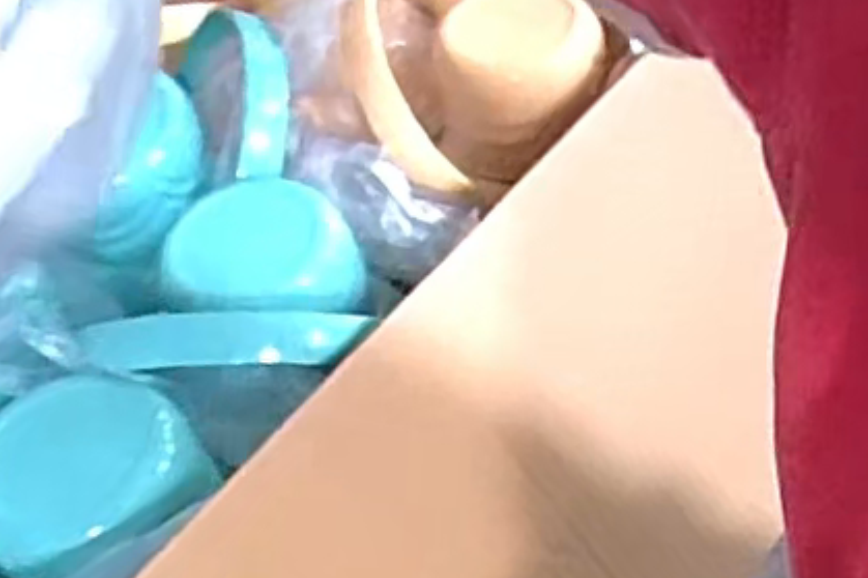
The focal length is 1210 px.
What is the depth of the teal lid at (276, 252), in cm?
63.5
